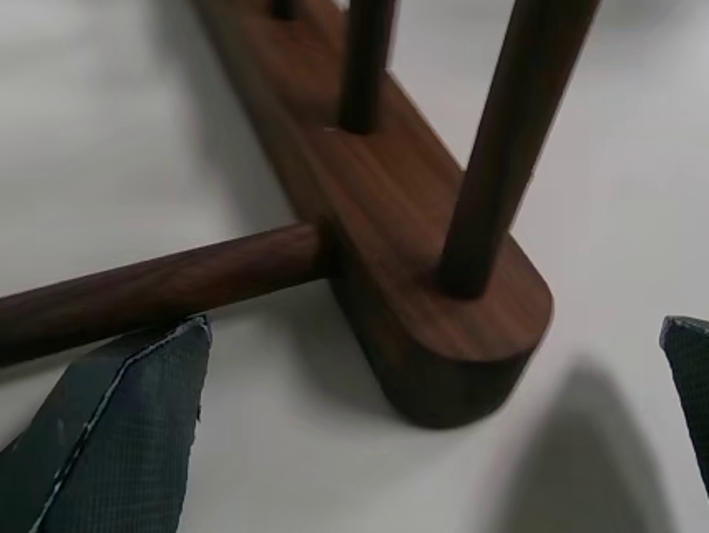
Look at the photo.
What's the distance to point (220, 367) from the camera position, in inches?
About 4.2 in.
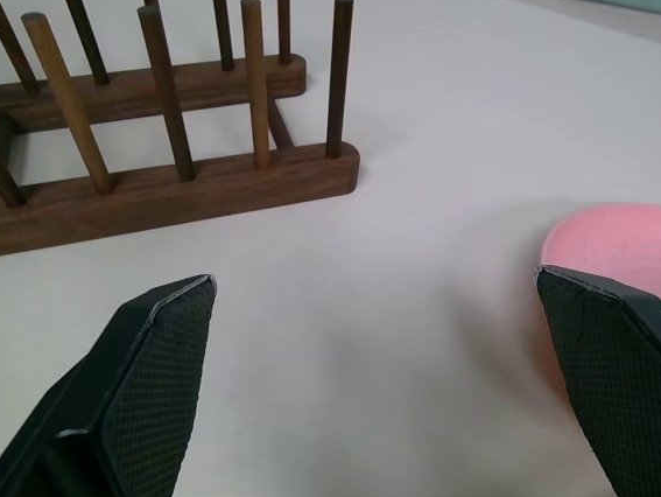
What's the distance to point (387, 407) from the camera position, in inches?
About 6.8 in.
